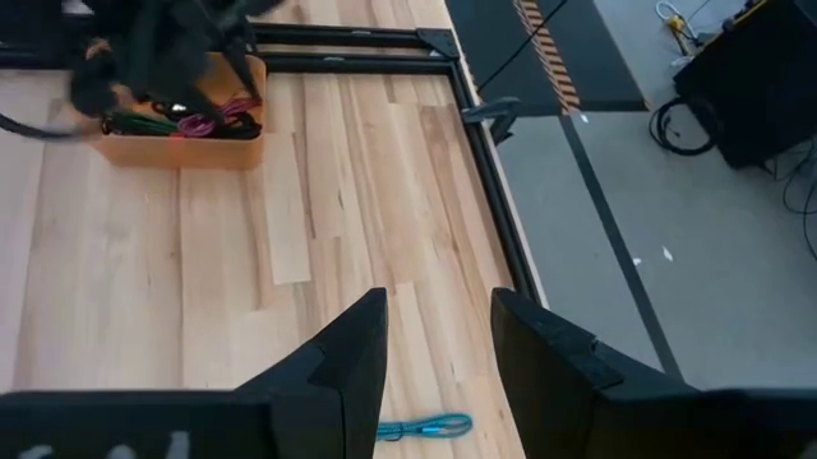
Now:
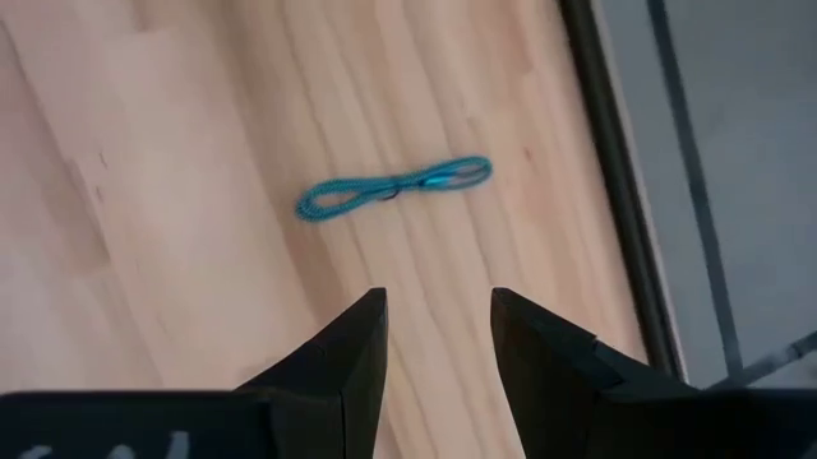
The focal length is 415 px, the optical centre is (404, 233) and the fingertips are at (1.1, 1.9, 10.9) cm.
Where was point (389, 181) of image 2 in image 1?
[396, 427]
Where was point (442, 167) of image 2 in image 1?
[436, 419]
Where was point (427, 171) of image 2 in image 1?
[424, 421]
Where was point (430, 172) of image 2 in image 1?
[427, 423]
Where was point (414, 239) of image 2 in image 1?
out of view
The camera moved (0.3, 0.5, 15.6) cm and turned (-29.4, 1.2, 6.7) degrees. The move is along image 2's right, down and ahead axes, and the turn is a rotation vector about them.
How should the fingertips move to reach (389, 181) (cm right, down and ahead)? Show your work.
Same point in image 1: (396, 427)
Lens distortion: small, but there's too little parallax to triangulate reliably
Depth ≈ 31.5 cm
Right of the camera = (x - centre x) × depth / focal length = (389 - 404) × 31.5 / 415 = -1.1 cm
Down from the camera = (y - centre y) × depth / focal length = (181 - 233) × 31.5 / 415 = -3.9 cm
Offset = (right, down, depth) - fingertips = (-1.1, -3.9, 31.5) - (1.1, 1.9, 10.9) = (-2.2, -5.8, 20.6) cm
Between the fingers? no
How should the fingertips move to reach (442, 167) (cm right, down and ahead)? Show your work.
Same point in image 1: (436, 419)
Lens distortion: small, but there's too little parallax to triangulate reliably
Depth ≈ 32.5 cm
Right of the camera = (x - centre x) × depth / focal length = (442 - 404) × 32.5 / 415 = 3.0 cm
Down from the camera = (y - centre y) × depth / focal length = (167 - 233) × 32.5 / 415 = -5.2 cm
Offset = (right, down, depth) - fingertips = (3.0, -5.2, 32.5) - (1.1, 1.9, 10.9) = (1.9, -7.1, 21.6) cm
Between the fingers? no
